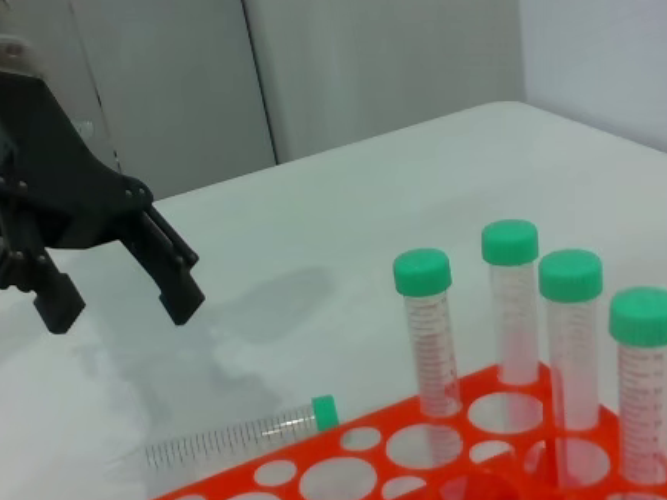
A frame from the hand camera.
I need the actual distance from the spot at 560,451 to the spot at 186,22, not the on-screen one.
208.6 cm
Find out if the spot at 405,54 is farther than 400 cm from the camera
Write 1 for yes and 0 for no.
0
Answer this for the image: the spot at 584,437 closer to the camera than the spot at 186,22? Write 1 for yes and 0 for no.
1
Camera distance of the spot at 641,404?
30.8 cm
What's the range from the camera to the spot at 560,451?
35.0 cm
